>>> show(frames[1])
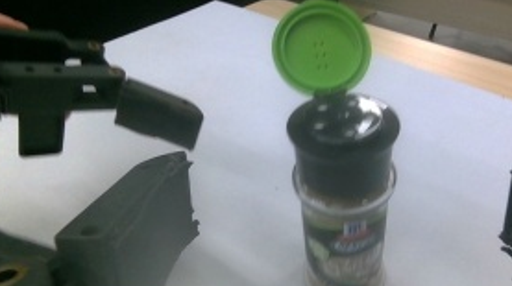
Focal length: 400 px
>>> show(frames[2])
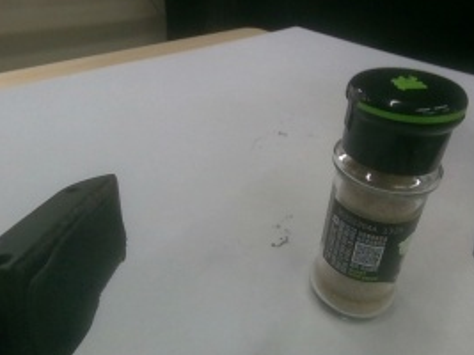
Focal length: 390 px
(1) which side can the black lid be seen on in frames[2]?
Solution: Right
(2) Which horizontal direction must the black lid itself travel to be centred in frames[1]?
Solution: Left
